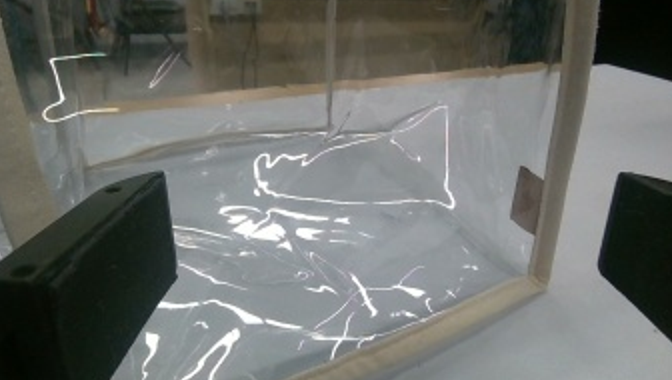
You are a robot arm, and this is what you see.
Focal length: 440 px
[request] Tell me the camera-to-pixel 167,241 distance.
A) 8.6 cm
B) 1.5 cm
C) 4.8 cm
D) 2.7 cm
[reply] A
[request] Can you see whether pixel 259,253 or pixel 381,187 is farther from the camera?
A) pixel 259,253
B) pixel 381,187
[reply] B
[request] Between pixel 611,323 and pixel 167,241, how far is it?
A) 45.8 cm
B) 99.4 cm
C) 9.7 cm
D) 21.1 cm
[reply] D
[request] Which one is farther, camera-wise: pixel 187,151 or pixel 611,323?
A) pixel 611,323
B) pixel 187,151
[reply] B
